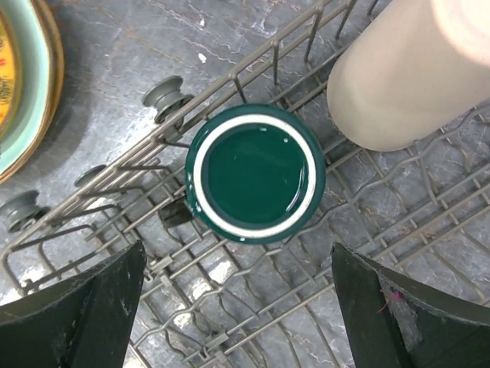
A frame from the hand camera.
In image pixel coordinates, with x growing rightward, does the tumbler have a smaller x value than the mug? no
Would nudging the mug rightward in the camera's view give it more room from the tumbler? no
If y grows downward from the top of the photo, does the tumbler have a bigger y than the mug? no
